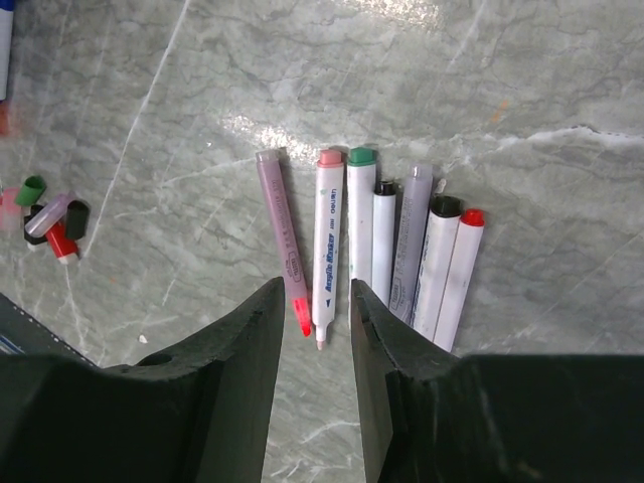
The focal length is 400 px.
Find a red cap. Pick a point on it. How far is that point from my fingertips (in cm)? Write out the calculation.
Where the fingertips would meet: at (315, 288), depth ≈ 14.9 cm
Red cap: at (63, 247), depth ≈ 30.5 cm
Forward = object depth − fingertip depth = 30.5 − 14.9 = 15.6 cm
Right of the fingertips ≈ -20.1 cm
Down from the fingertips ≈ -1.2 cm
Straight-line distance = √(forward² + right² + down²) = √(15.6² + (-20.1)² + (-1.2)²) = 25.5 cm
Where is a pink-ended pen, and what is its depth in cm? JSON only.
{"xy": [269, 171], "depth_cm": 20.0}
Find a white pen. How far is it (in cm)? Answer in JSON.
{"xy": [329, 176], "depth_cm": 18.3}
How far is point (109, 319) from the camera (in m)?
0.328
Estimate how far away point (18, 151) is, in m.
0.306
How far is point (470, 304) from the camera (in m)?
0.184
